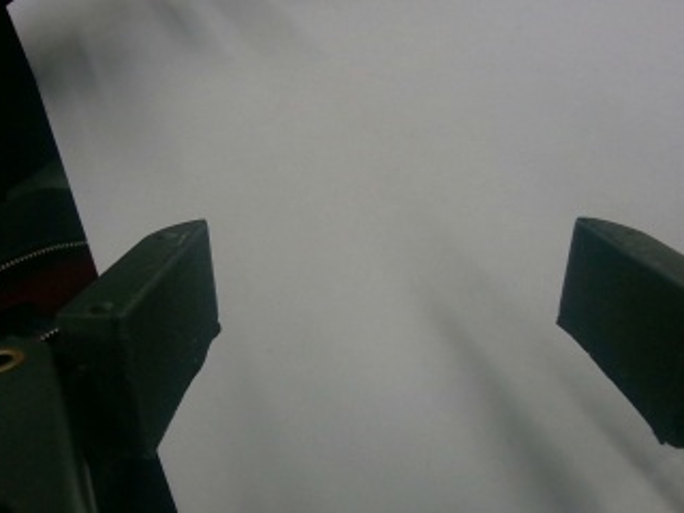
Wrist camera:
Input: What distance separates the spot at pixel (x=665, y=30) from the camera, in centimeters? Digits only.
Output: 20.3
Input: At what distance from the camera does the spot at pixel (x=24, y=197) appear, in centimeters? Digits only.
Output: 30.1
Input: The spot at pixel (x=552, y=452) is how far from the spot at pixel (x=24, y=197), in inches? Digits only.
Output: 12.9
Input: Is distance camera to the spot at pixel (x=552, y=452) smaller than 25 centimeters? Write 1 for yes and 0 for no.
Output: 1
